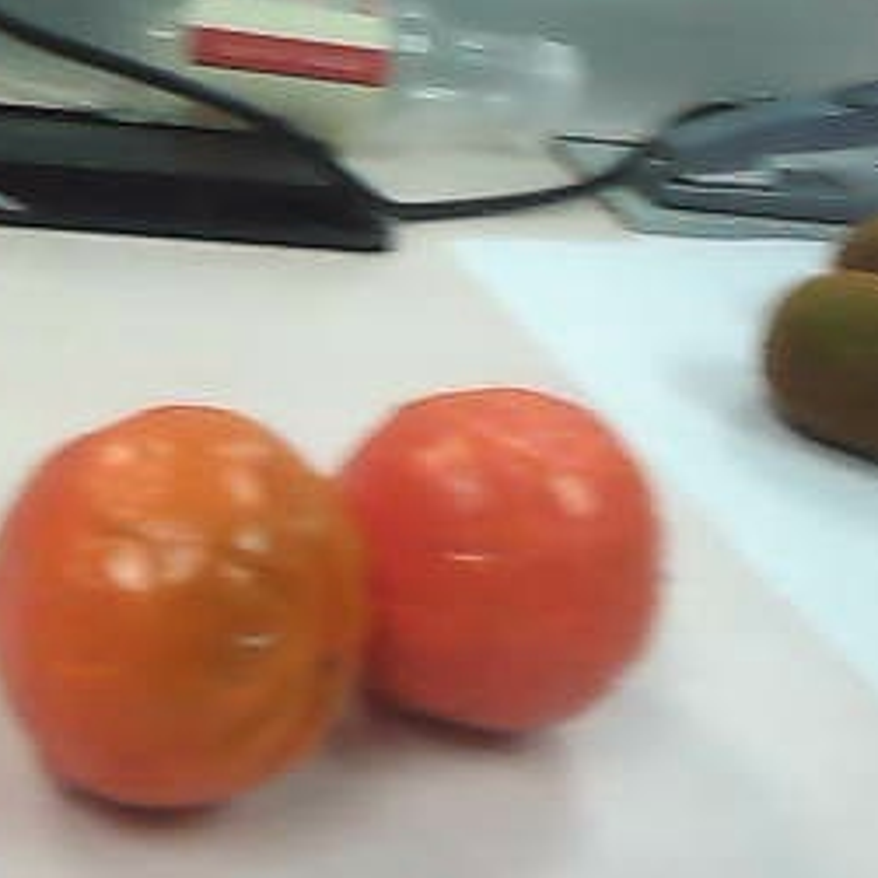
If the photo is rotated 90 degrees clockwise, which ends up farther right: the tomato at x=180, y=617 or the stapler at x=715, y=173?
Answer:
The stapler.
If a visual-servo error is the tomato at x=180, y=617's pixel position minus the stapler's, does the x part of that error point right or left?
Answer:
Left.
A hand sweeping in sideways from the right side of the frame would come level with which one first, the tomato at x=180, y=617 or the stapler?
Answer:
The stapler.
For an observer way out past the stapler and the tomato at x=180, y=617, facing the camera, which would be the background object, the tomato at x=180, y=617 or the stapler?
Answer:
The tomato.
